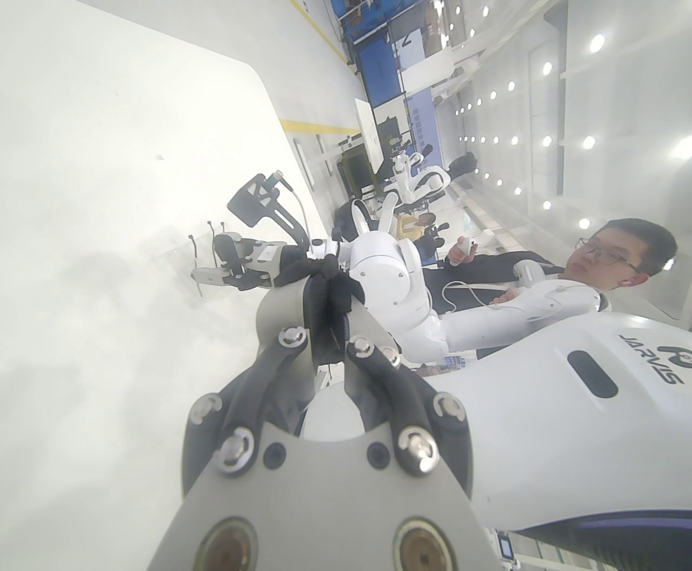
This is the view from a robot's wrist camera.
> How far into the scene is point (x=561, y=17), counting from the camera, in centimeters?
376.2 cm
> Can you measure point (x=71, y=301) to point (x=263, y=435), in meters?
0.302 m
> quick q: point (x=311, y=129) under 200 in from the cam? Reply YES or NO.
YES
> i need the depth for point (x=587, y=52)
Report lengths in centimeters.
355.5 cm
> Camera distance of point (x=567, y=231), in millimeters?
4297 mm
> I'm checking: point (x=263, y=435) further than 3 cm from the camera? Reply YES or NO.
YES
